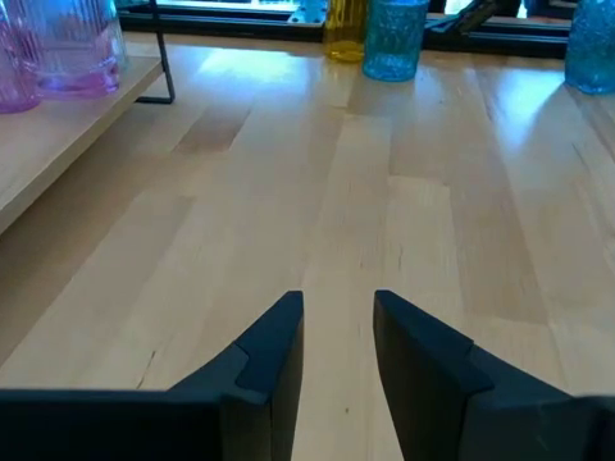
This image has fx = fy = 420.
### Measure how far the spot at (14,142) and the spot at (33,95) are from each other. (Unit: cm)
5.9

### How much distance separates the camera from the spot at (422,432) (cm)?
7.5

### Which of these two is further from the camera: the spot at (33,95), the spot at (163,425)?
spot at (33,95)

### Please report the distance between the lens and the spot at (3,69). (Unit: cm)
29.8

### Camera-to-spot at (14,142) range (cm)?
28.5

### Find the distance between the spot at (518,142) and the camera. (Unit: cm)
37.7

